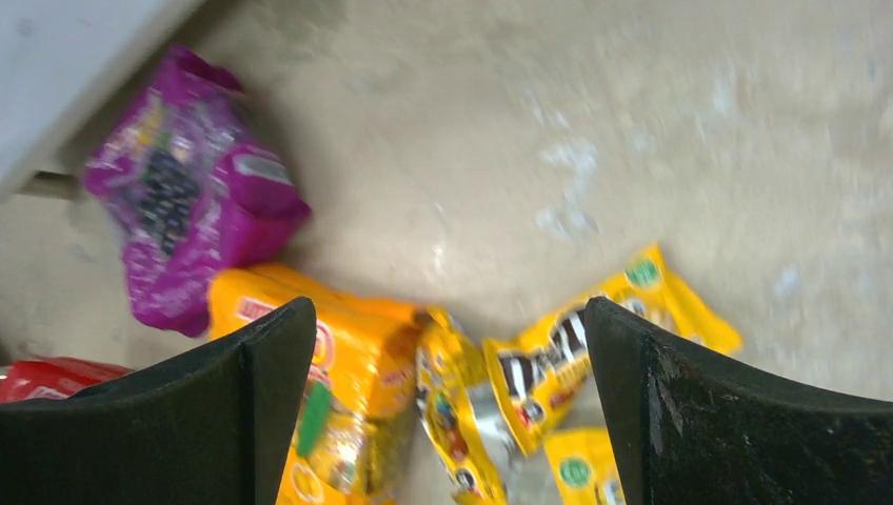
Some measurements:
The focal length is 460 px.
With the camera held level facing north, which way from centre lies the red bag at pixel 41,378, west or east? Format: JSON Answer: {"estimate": "west"}
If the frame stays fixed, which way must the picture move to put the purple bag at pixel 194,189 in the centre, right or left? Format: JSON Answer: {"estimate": "right"}
